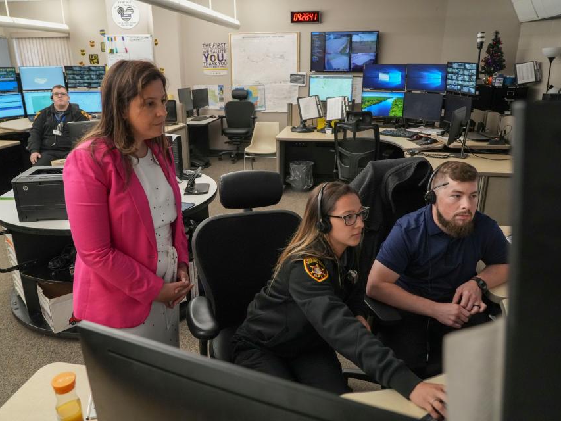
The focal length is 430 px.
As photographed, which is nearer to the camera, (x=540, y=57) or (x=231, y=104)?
(x=540, y=57)

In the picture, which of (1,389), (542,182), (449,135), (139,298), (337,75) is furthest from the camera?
(337,75)

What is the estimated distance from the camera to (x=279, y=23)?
22.5 ft

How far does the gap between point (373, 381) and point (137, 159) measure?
1.41 metres

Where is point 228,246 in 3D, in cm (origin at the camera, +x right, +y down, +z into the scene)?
(-21, 15, 176)

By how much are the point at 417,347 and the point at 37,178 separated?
6.86ft

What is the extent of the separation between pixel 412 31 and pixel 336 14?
1188mm

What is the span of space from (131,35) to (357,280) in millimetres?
6643

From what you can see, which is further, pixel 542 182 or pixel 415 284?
pixel 415 284

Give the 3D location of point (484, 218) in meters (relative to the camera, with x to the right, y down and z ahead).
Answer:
(0.88, 0.04, 1.86)

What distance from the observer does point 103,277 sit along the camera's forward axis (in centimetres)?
140

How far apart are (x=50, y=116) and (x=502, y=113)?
4.70m

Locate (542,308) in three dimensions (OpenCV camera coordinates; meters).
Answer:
(0.19, 0.07, 0.32)

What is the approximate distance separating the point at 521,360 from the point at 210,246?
4.85 ft

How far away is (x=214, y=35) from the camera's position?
7.11 m

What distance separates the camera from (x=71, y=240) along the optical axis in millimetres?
2678

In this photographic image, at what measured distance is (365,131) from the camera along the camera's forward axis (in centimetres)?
443

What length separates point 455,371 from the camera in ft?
1.12

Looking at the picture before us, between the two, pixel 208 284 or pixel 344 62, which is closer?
pixel 208 284

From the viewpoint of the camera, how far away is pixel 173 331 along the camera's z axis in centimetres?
177

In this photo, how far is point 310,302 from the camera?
1.35 meters

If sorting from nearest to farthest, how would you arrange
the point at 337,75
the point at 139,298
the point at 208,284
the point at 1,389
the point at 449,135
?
the point at 139,298, the point at 208,284, the point at 1,389, the point at 449,135, the point at 337,75

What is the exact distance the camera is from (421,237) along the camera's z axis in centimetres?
182
